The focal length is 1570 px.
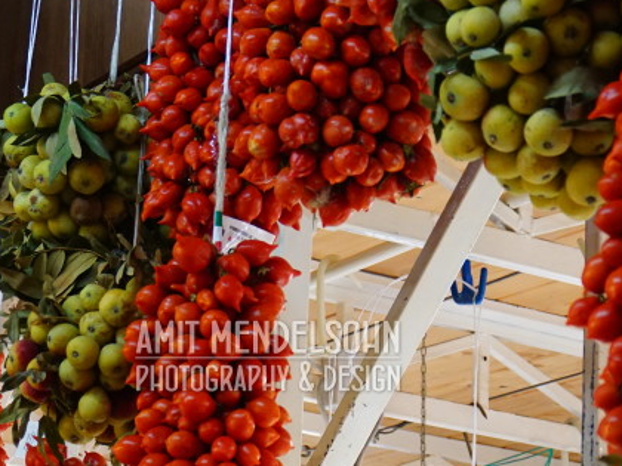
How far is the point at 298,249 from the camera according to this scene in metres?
2.31

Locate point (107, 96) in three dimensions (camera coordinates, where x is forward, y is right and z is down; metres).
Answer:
(2.38, -0.31, -0.21)

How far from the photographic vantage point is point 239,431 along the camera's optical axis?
191 centimetres

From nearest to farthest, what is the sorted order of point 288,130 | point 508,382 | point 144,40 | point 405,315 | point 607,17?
point 607,17 → point 288,130 → point 405,315 → point 144,40 → point 508,382

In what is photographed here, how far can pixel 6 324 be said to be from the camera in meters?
2.34

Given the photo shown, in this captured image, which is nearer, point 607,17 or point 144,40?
point 607,17

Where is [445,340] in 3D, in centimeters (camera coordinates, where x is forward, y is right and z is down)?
(551, 47, 38)

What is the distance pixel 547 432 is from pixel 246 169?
3.74 metres

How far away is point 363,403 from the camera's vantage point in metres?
2.37

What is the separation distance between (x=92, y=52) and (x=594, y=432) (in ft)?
5.11

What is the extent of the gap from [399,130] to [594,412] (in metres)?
0.46

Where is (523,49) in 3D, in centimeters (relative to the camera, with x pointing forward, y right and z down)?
(162, 22, -19)

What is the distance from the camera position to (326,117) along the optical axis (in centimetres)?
196

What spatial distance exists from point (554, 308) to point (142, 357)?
3.21m

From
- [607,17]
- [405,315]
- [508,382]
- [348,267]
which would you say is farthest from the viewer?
[508,382]

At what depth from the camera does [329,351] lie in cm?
233

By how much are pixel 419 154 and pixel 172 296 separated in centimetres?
37

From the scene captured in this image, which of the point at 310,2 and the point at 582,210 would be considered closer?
the point at 582,210

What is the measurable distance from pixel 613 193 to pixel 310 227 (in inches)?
36.5

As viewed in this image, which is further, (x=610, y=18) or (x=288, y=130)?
(x=288, y=130)

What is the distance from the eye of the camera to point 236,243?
204 centimetres

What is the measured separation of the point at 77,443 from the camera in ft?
7.46

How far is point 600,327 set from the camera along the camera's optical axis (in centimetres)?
146
